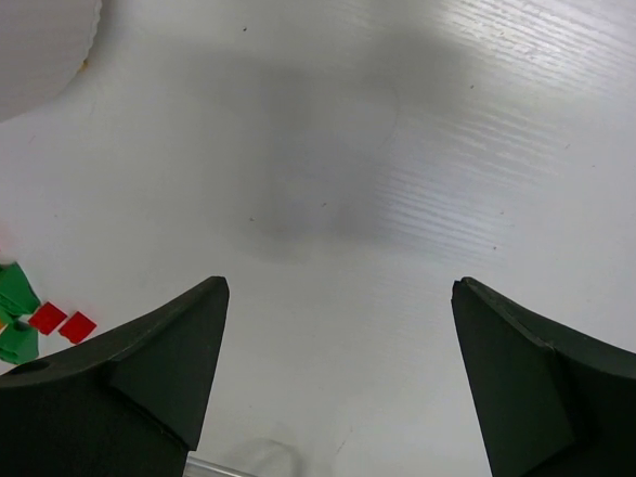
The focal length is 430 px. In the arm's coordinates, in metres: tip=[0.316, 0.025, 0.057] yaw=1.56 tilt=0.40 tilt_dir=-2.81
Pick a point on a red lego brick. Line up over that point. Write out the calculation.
Red lego brick: pixel (49, 317)
Where the gripper would land: (361, 196)
Gap right in the picture ≈ -0.205 m
Gap up in the picture ≈ -0.095 m
Picture right, in the arm's axes = (cos(yaw), sin(yaw)) = (cos(1.56), sin(1.56)) = (0.011, 1.000)
Picture up, in the arm's axes = (-sin(yaw), cos(yaw)) = (-1.000, 0.011)
Move = gap right * picture right + gap up * picture up = -0.205 * (0.011, 1.000) + (-0.095) * (-1.000, 0.011) = (0.093, -0.206) m
New position = tip + move = (0.316, 0.025) + (0.093, -0.206) = (0.409, -0.181) m
Length of the move = sqrt(0.093^2 + (-0.206)^2) = 0.226 m
Lined up before the move (within 0.02 m)? 0.226 >= 0.02, so no
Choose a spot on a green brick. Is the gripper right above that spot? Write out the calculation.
Green brick: pixel (12, 293)
Where the gripper would land: (361, 196)
Gap right in the picture ≈ -0.217 m
Gap up in the picture ≈ -0.073 m
Picture right, in the arm's axes = (cos(yaw), sin(yaw)) = (cos(1.56), sin(1.56)) = (0.011, 1.000)
Picture up, in the arm's axes = (-sin(yaw), cos(yaw)) = (-1.000, 0.011)
Move = gap right * picture right + gap up * picture up = -0.217 * (0.011, 1.000) + (-0.073) * (-1.000, 0.011) = (0.071, -0.218) m
New position = tip + move = (0.316, 0.025) + (0.071, -0.218) = (0.387, -0.193) m
Length of the move = sqrt(0.071^2 + (-0.218)^2) = 0.229 m
Lined up (within 0.02 m)? 0.229 >= 0.02, so no
